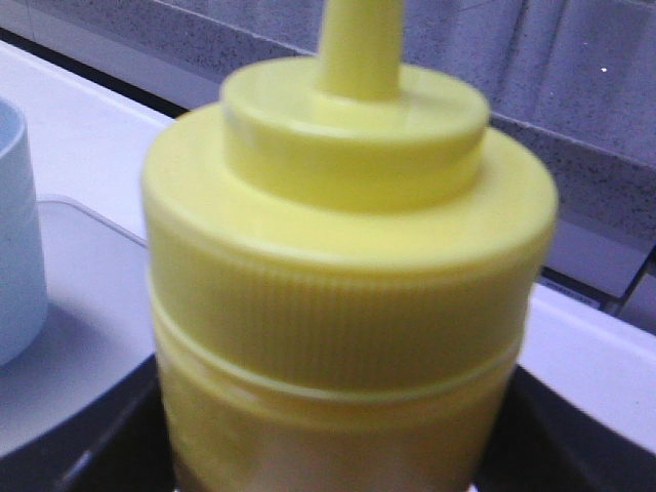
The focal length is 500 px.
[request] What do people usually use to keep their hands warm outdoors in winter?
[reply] Gloves or mittens
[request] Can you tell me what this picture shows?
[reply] A close-up of a yellow squeeze bottle with a nozzle cap, with a pale blue cup-like object at the left edge and a speckled grey ledge behind.
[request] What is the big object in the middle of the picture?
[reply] A yellow squeeze bottle
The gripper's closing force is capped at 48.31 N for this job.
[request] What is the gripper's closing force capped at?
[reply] 48.31 N
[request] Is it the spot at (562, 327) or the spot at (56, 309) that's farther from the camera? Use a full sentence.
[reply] Of the spot at (562, 327) and the spot at (56, 309), the one with the larger depth is the spot at (562, 327).
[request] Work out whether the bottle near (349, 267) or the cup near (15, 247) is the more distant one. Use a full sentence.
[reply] From the camera's viewpoint, the farther of the bottle near (349, 267) and the cup near (15, 247) is the cup.
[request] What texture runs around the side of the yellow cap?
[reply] Fine vertical ridges
